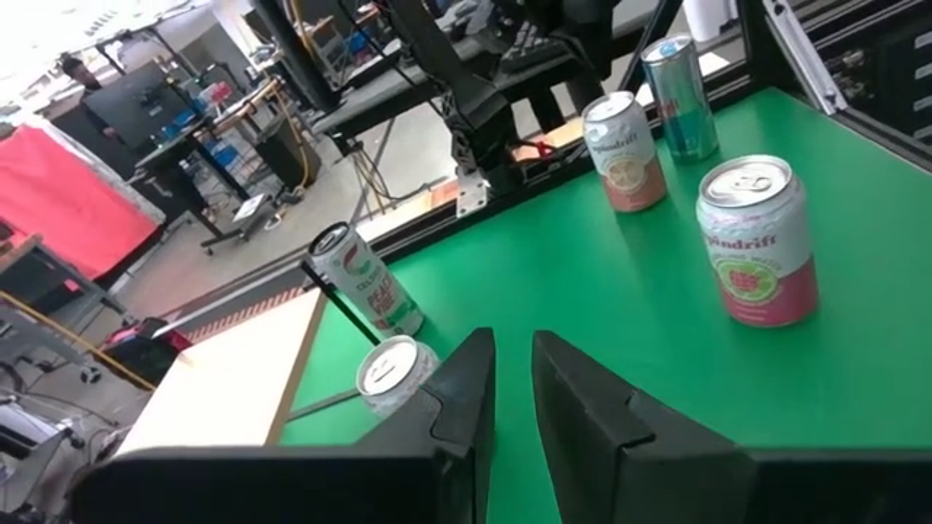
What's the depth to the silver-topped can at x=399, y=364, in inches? Around 13.8 inches.
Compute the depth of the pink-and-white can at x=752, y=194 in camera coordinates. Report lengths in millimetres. Around 299 millimetres.
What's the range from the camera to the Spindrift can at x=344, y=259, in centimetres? Around 49.8 centimetres.
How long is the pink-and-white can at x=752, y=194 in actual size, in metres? Around 0.125 metres.
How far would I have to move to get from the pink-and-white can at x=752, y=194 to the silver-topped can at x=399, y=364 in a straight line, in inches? Around 10.5 inches.
